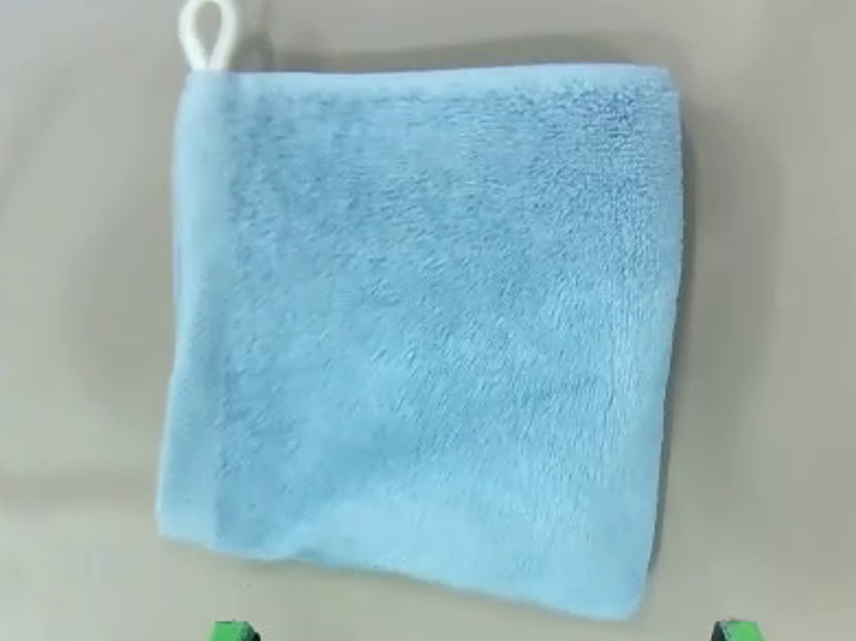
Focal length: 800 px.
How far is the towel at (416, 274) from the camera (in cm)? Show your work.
Physical size ≈ 17.7 cm
Opposite edges: (365, 570), (452, 70)
Apparent size = √((452 - 365)² + (570 - 70)²) = 508 px
Depth = focal length × physical size / apparent size = 800 × 17.7 / 508 = 27.9 cm
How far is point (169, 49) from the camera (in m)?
0.27
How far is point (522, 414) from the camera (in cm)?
26.6
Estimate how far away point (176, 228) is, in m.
0.28
